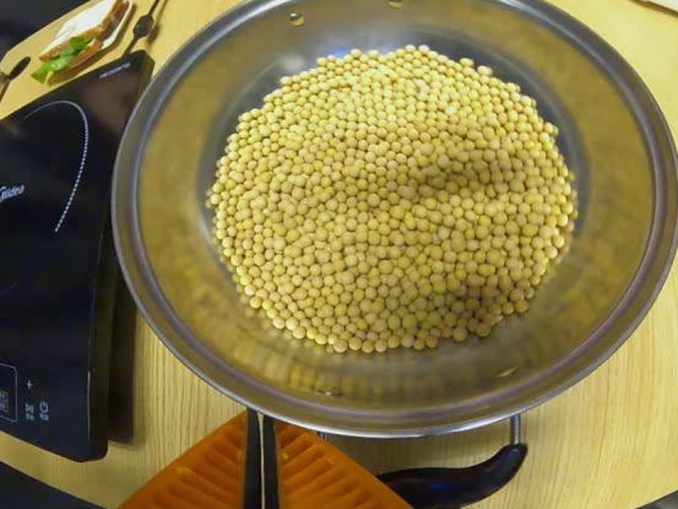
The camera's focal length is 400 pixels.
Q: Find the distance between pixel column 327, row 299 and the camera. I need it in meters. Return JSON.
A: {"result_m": 0.177}
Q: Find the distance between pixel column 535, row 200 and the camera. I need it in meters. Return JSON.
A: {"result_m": 0.172}
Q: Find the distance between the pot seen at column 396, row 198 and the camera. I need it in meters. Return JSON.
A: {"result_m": 0.187}
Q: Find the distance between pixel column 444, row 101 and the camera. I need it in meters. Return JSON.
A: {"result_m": 0.194}
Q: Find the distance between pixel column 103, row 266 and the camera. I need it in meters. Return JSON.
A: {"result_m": 0.181}
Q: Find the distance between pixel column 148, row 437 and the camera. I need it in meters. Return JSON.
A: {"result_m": 0.189}
